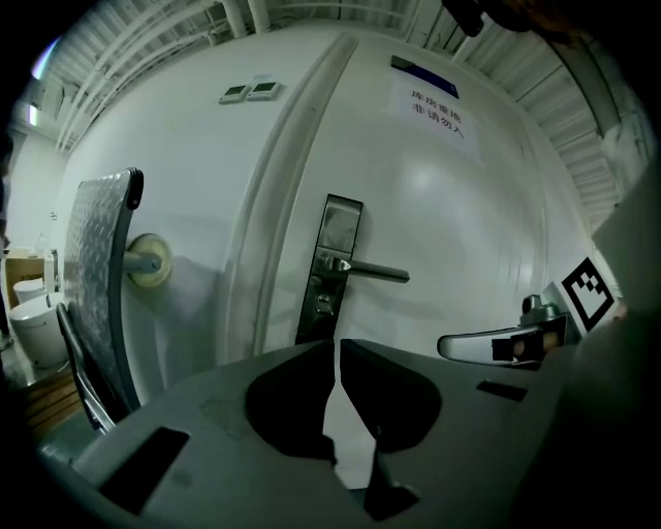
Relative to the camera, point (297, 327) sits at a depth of 272 mm.
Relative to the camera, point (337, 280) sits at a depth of 269 mm.
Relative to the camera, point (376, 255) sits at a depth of 287 mm.
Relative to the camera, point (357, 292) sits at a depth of 285 mm.
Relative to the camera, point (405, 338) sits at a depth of 291 mm.
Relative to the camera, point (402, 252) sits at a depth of 291 mm.
